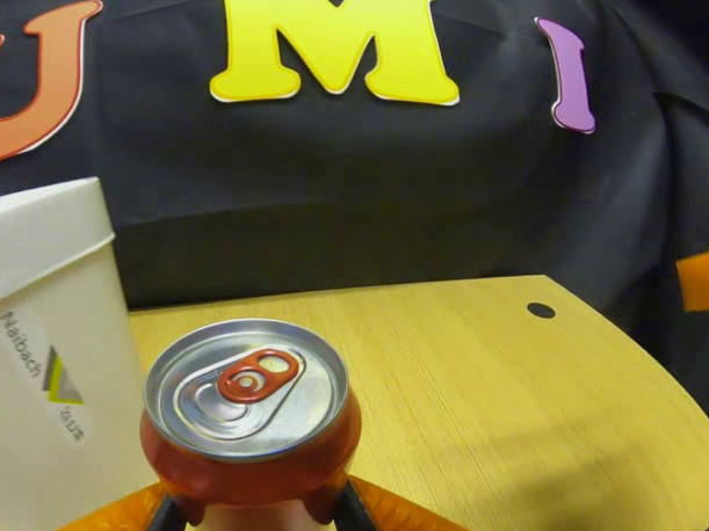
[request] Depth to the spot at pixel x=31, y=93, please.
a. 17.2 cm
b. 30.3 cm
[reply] b
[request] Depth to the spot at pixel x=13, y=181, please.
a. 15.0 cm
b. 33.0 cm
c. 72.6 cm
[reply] b
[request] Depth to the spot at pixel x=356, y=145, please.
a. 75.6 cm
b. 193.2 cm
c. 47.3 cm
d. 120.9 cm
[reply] c
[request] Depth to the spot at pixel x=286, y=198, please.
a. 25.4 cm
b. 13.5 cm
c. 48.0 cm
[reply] c
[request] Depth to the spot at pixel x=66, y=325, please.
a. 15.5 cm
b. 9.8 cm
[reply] a
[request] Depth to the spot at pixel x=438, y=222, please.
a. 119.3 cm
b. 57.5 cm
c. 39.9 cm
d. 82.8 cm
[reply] b
